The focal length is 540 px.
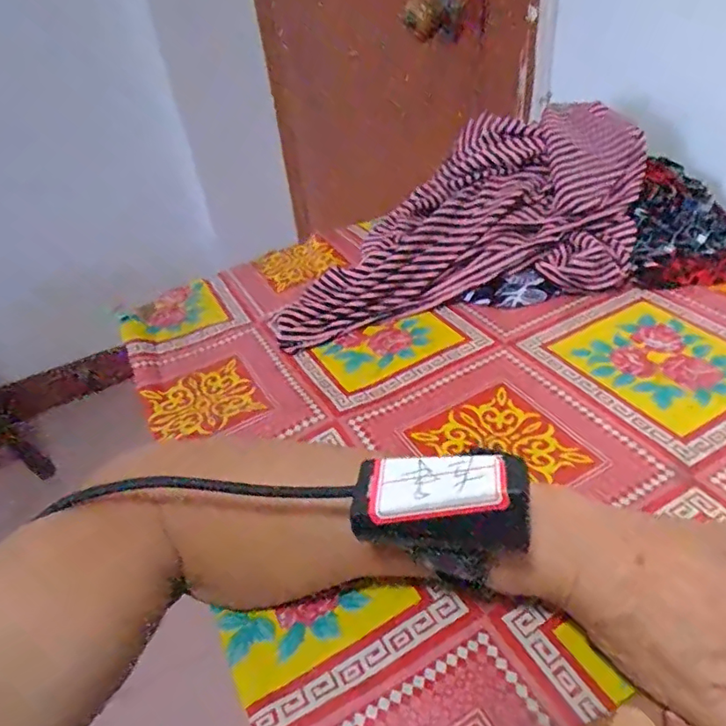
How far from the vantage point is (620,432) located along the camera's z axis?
34.3 cm

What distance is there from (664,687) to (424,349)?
27.2cm

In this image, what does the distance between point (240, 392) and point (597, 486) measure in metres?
0.254

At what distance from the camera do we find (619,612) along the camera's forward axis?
0.712 feet

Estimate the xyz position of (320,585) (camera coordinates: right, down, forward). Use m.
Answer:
(-0.022, 0.113, 0.273)

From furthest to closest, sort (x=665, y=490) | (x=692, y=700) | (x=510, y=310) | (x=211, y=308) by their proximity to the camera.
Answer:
(x=211, y=308) → (x=510, y=310) → (x=665, y=490) → (x=692, y=700)

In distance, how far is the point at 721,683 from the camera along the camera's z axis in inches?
7.79

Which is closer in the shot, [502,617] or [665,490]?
[502,617]

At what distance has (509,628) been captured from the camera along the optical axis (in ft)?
0.847

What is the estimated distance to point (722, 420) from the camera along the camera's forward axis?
1.121 feet

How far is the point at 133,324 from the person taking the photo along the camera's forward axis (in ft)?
1.582

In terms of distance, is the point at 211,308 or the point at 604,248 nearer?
the point at 604,248

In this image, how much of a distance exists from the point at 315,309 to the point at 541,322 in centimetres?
18.5

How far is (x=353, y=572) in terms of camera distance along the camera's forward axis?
0.271 metres

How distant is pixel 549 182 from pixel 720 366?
0.207 meters

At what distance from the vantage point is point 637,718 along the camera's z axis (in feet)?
0.714

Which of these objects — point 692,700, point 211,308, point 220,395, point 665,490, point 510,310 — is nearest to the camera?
point 692,700

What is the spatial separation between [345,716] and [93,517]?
14.2 centimetres

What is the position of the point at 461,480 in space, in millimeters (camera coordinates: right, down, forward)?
(38, 45, 206)

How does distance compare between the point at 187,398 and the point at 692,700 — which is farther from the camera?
the point at 187,398

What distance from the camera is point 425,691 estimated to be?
241mm

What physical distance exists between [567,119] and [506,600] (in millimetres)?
432

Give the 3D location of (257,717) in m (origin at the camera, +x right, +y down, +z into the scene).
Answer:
(-0.046, 0.154, 0.235)
